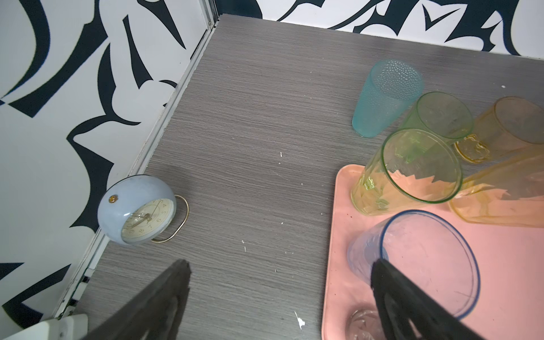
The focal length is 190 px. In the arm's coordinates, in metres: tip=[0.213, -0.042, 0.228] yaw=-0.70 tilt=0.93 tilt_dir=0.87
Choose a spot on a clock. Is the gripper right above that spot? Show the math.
Clock: at (138, 210)
Going straight down, the gripper lands at: (276, 267)
Gap right in the picture: about -0.178 m
Gap up in the picture: about 0.064 m
Picture right, in the arm's axes = (cos(yaw), sin(yaw)) = (cos(-0.70), sin(-0.70)) = (0.765, -0.644)
Picture up, in the arm's axes = (-sin(yaw), cos(yaw)) = (0.644, 0.765)
Move = gap right * picture right + gap up * picture up = -0.178 * (0.765, -0.644) + 0.064 * (0.644, 0.765) = (-0.095, 0.164) m
Goal = tip + move = (0.213, -0.042) + (-0.095, 0.164) = (0.118, 0.122) m
Length of the move = sqrt((-0.095)^2 + 0.164^2) = 0.190 m
Lined up (within 0.02 m)? 0.190 >= 0.02, so no
